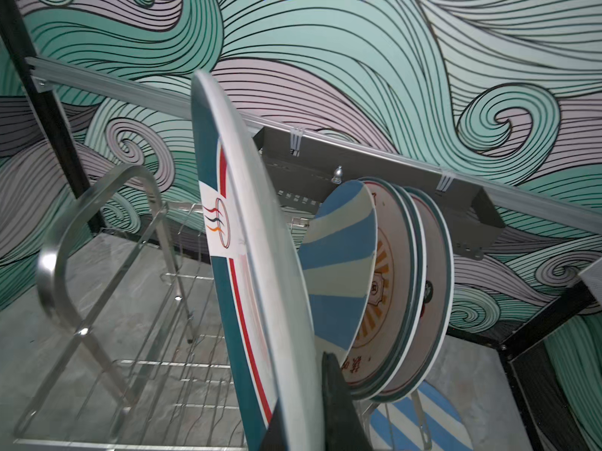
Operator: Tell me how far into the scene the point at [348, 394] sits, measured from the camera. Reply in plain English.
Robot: 73 mm.
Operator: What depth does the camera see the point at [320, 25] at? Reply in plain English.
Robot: Around 383 mm.
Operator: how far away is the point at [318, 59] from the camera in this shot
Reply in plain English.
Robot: It's roughly 409 mm from the lens.
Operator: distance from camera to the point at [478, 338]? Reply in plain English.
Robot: That's 664 mm.
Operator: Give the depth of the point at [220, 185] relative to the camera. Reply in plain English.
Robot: It's roughly 157 mm from the lens.
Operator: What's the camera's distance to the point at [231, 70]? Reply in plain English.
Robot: I'd estimate 451 mm.
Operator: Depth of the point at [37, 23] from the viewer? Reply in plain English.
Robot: Its depth is about 480 mm.
